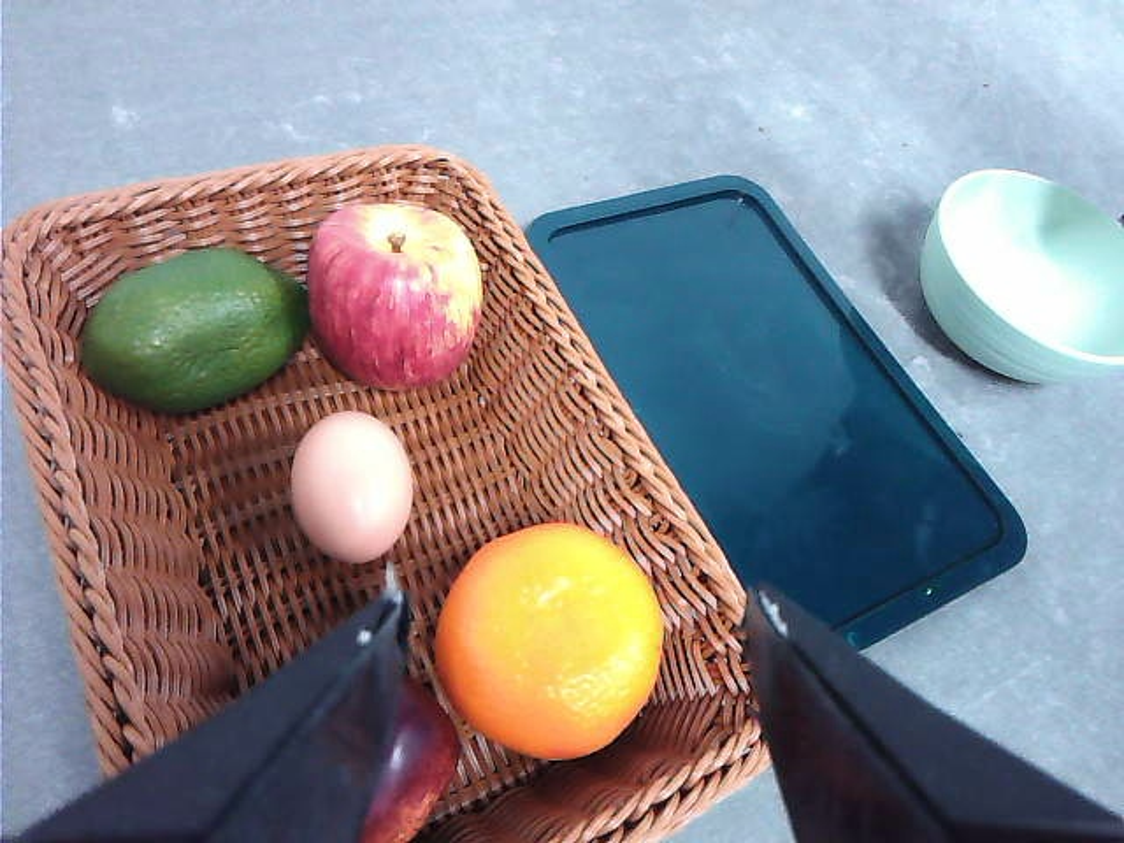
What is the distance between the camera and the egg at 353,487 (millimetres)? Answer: ~287 millimetres.
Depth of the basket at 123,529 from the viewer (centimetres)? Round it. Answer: ~26 centimetres.
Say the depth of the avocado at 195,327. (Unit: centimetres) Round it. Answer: ~29 centimetres.
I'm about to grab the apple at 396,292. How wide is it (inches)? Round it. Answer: ~3 inches.
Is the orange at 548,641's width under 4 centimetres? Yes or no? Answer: No.
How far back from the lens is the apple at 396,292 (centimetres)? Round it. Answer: ~30 centimetres.
